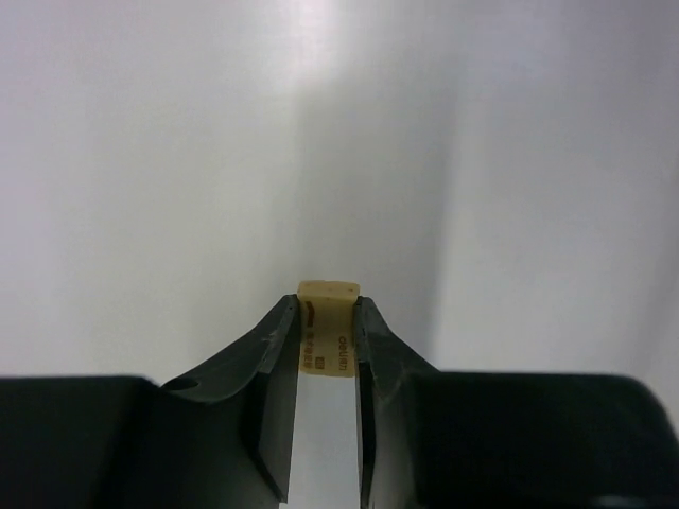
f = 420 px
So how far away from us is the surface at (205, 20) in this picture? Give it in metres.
0.153 metres, roughly.

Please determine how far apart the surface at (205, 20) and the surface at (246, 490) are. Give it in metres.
It's about 0.157 metres.

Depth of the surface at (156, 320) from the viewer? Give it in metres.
Depth: 0.197 metres.

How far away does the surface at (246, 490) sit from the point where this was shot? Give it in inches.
3.0 inches, roughly.

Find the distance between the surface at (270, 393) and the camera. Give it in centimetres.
Maybe 9.1 centimetres.

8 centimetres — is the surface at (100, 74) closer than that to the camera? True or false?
false

